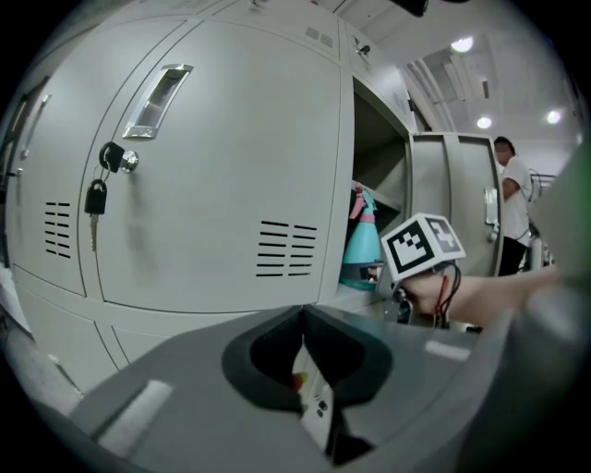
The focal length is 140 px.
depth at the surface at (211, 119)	97 millimeters
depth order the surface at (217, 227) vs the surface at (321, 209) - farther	the surface at (321, 209)
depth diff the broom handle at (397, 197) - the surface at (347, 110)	broom handle not visible
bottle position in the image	(362, 245)
